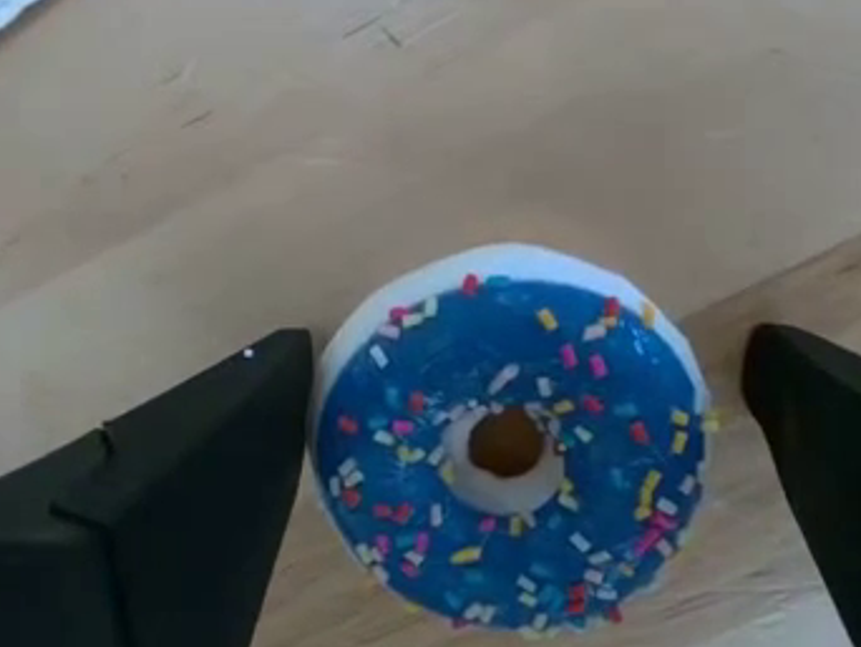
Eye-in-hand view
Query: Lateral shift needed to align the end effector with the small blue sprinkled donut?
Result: Left 0.2 in.
